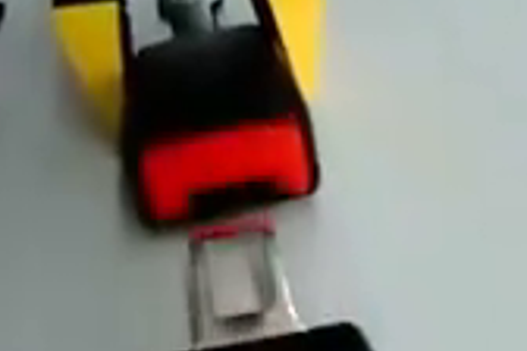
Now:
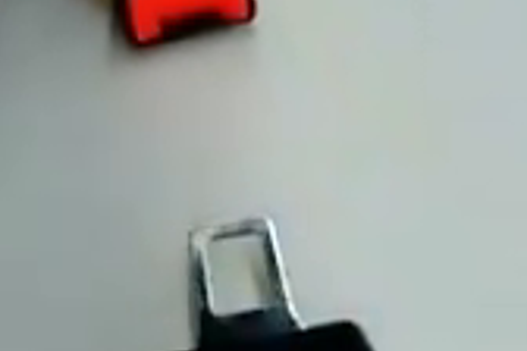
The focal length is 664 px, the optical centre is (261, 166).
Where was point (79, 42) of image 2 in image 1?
[79, 195]
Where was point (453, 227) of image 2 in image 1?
out of view
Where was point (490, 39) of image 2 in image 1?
out of view
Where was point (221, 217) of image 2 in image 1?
out of view
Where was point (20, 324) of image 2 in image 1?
out of view
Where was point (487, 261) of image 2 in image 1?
out of view
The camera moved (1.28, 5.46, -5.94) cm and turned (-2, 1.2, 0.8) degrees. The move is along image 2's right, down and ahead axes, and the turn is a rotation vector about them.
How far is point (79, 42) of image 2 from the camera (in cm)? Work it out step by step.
Match in image 1: (79, 195)
Lens distortion: too large to triangulate
Estimated depth ≈ 26.5 cm
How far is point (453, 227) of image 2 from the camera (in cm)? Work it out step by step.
Match in image 1: out of view, so can't triangulate
Estimated depth ≈ 17.3 cm
